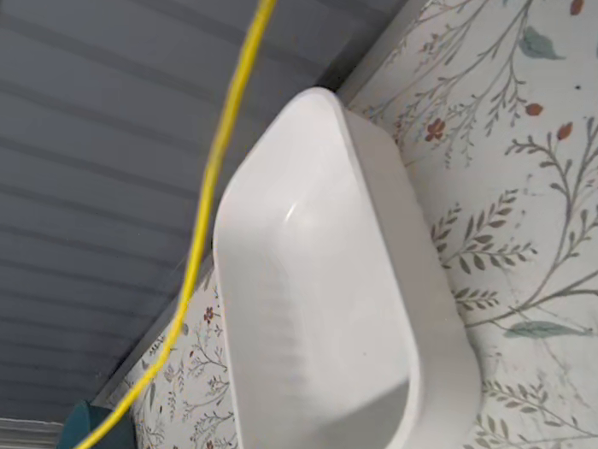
- estimated depth of the point at (30,42) (centimetres): 42
- viewer distance to the point at (272,268) (centimetres): 49
- distance the point at (405,192) to the point at (272,268) (centimetres): 15
- depth of the point at (385,218) (centimetres): 34
- depth of the point at (405,192) (centimetres): 38
- distance camera to the point at (75,114) (centimetres): 48
- Distance (the point at (385,218), the point at (30,42)) (centimetres): 29
